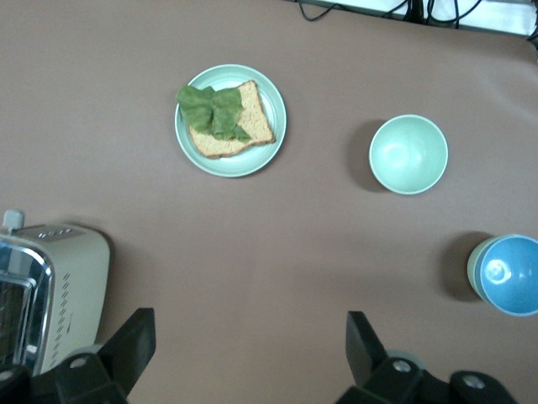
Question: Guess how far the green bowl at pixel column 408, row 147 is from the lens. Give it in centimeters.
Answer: 59.8 centimeters

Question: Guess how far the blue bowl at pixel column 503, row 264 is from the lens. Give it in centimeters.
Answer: 59.5 centimeters

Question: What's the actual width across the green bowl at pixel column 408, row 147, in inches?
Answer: 5.2 inches

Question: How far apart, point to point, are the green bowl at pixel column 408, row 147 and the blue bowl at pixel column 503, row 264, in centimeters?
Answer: 27.8 centimeters

